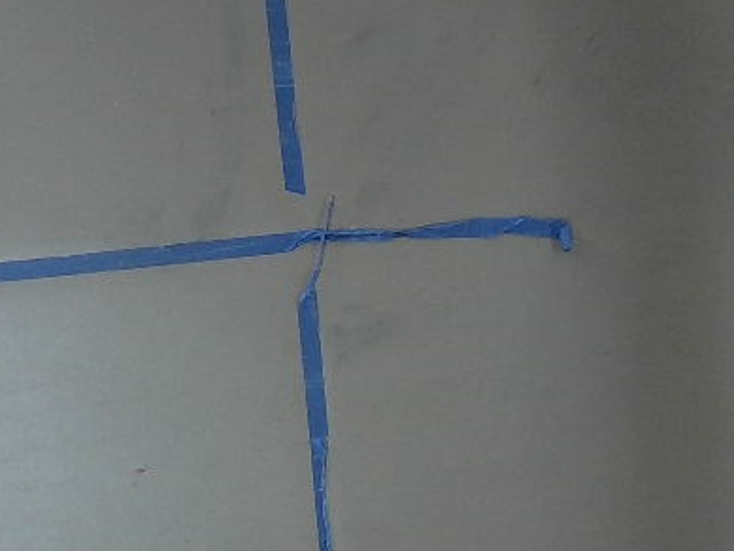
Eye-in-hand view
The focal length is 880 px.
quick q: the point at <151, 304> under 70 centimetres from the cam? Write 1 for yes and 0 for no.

1

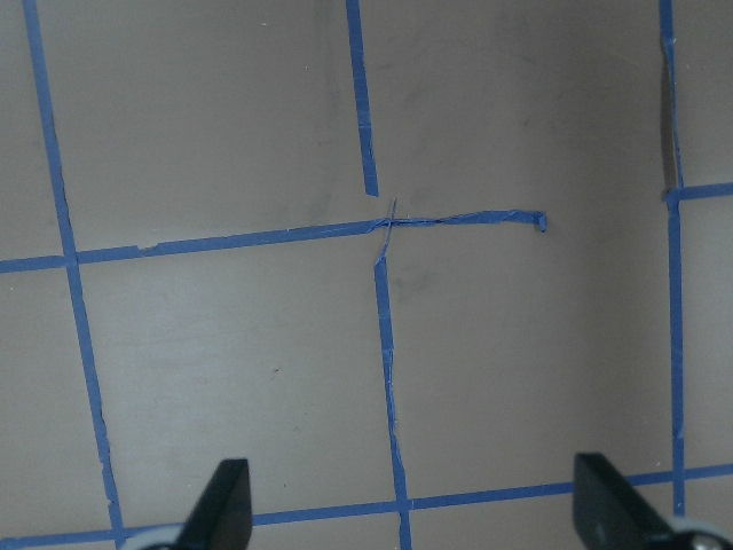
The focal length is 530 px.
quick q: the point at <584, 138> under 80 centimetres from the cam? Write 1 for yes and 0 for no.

1

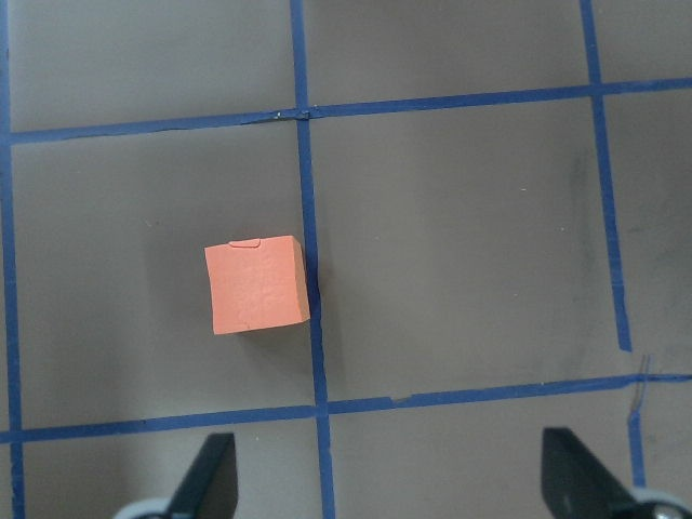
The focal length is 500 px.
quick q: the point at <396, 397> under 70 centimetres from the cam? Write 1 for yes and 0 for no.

1

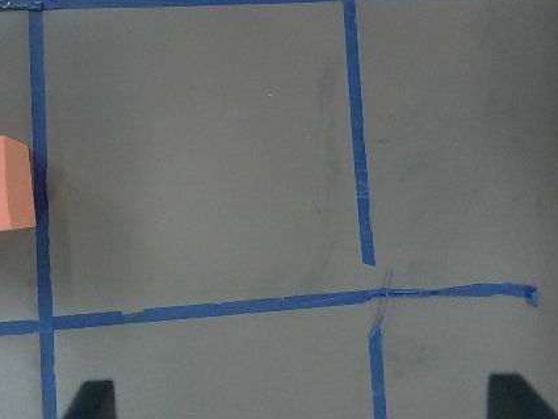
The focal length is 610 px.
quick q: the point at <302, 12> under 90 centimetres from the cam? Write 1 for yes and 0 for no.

1

